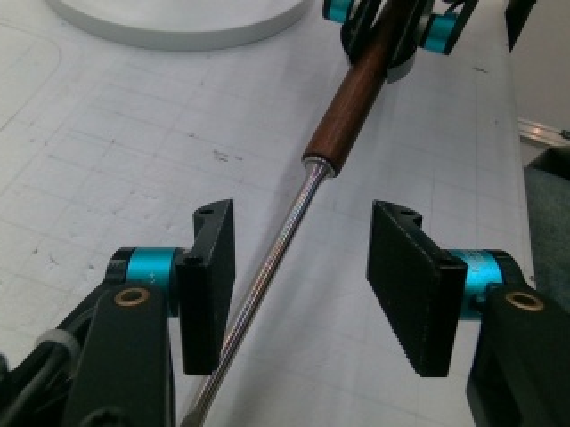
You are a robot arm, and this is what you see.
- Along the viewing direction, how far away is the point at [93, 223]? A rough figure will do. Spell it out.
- Seventeen centimetres
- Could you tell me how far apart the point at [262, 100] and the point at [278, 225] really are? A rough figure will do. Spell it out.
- Nine centimetres
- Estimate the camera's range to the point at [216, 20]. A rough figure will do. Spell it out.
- Twenty-five centimetres
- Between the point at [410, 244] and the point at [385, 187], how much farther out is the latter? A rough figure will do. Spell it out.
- Twelve centimetres
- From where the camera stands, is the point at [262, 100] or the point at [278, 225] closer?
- The point at [278, 225]
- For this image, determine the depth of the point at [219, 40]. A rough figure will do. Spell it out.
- Twenty-four centimetres
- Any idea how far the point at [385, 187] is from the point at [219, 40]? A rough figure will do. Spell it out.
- Fourteen centimetres
